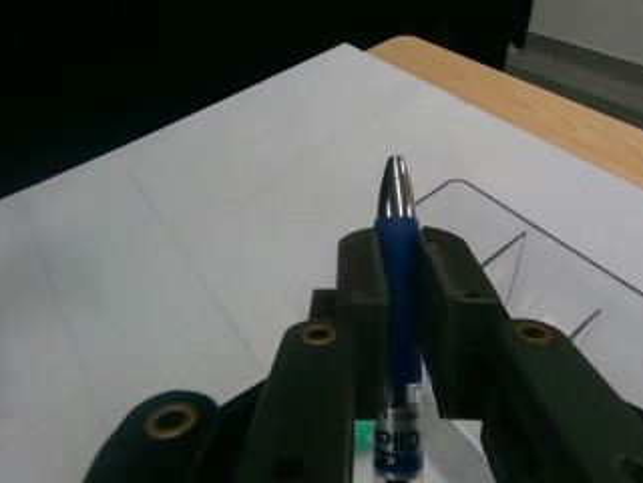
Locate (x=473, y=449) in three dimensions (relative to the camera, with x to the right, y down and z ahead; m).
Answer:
(0.078, 0.107, 0.219)

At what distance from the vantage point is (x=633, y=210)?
0.301 m

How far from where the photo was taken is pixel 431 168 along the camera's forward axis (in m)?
0.368

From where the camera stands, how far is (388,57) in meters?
0.546

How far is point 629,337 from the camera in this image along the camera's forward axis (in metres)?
0.242

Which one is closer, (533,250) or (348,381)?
(348,381)

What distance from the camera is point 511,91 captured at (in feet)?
1.494

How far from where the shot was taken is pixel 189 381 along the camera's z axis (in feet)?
0.904

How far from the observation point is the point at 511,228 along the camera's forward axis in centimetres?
31.2

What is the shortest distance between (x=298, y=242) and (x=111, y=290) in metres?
0.142

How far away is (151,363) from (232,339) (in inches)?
2.07

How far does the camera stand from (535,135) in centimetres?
40.1

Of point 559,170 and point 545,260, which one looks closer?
point 545,260

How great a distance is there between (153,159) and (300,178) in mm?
155

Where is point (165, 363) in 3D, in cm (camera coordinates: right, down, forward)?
(-9.8, 7.8, 28.7)

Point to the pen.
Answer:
(396, 206)

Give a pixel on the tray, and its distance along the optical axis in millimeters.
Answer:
(637, 333), 243 millimeters

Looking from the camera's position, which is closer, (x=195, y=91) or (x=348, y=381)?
(x=348, y=381)

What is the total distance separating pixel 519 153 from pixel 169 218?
301 millimetres
